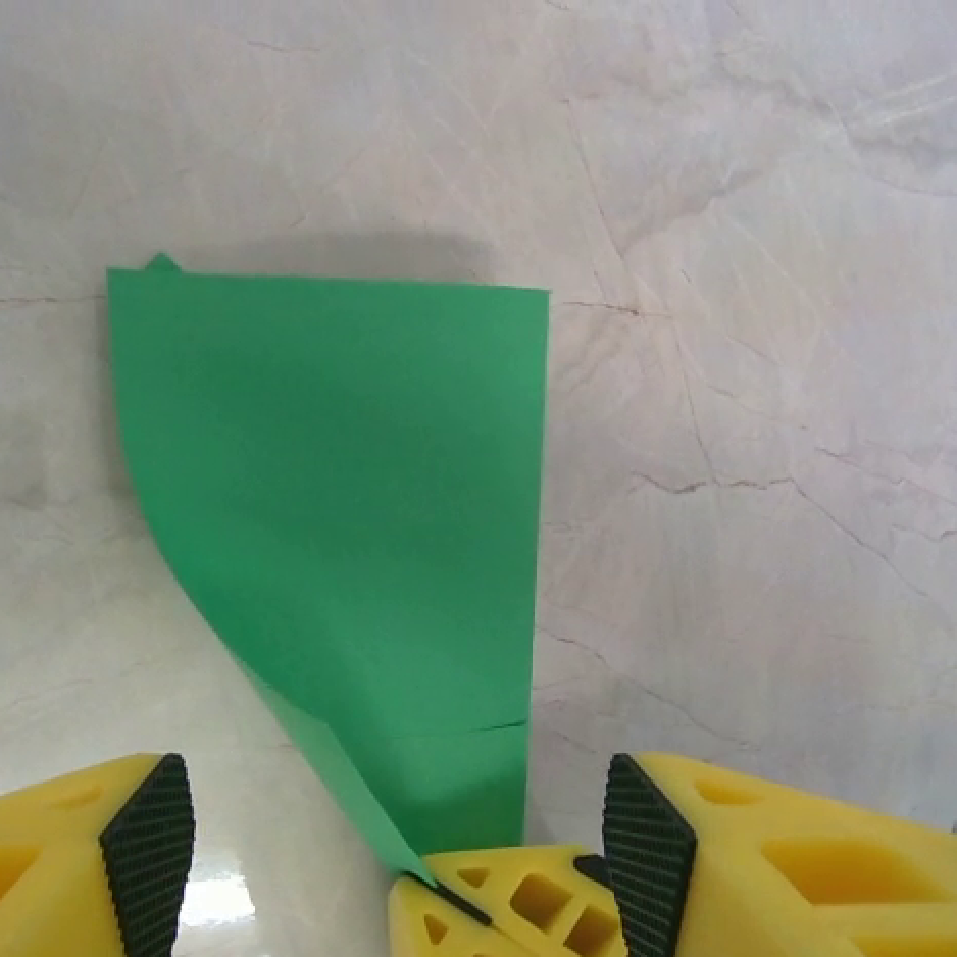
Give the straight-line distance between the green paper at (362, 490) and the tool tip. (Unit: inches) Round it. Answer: approximately 4 in
